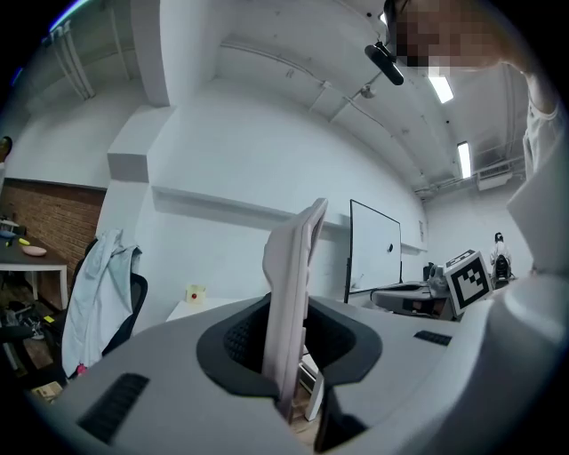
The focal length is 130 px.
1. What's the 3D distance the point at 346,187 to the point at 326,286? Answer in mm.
approx 1168 millimeters
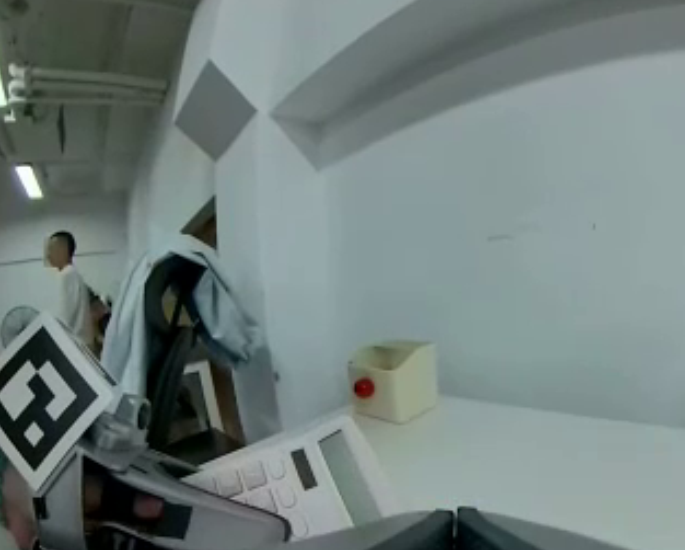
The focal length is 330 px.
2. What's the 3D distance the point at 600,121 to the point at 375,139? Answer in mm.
approx 544 millimeters
